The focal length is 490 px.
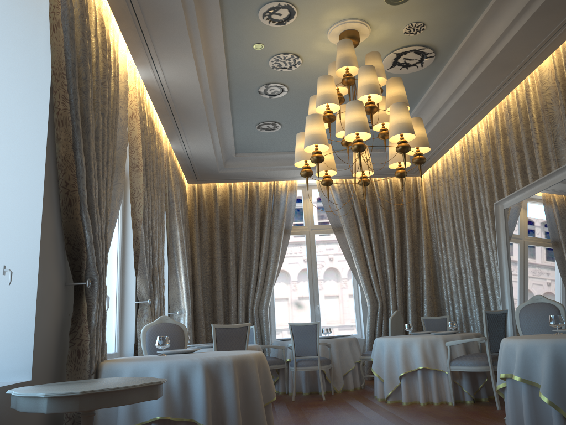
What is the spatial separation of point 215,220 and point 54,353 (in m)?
6.47

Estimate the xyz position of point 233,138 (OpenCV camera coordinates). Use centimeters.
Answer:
(-86, -128, 848)

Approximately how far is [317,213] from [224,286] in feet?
25.9

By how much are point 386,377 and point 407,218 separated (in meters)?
4.43

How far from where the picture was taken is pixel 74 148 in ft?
12.4

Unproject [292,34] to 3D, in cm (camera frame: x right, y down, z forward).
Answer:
(11, -206, 567)

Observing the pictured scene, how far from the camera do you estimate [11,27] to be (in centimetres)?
379

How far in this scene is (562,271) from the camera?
5549 mm

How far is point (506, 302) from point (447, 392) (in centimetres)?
154

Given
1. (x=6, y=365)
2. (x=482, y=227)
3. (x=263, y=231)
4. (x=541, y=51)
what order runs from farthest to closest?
(x=263, y=231), (x=482, y=227), (x=541, y=51), (x=6, y=365)

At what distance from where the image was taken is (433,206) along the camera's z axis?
33.1 ft

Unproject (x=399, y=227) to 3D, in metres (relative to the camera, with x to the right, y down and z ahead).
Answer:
(2.48, 0.32, 10.41)

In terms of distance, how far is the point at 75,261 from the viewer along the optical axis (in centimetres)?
387

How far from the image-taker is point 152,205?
6.42m

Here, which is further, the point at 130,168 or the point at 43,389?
the point at 130,168

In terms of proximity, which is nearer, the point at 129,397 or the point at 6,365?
the point at 129,397

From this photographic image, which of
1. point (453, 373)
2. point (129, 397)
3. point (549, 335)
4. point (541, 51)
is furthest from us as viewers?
point (453, 373)

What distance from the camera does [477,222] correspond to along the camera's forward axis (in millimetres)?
8308

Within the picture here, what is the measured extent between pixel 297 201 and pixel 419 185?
7.29 metres

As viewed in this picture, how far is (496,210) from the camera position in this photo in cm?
703

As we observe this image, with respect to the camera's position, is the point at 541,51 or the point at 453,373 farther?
the point at 453,373

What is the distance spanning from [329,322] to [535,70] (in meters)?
11.5

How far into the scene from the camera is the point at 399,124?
15.6ft
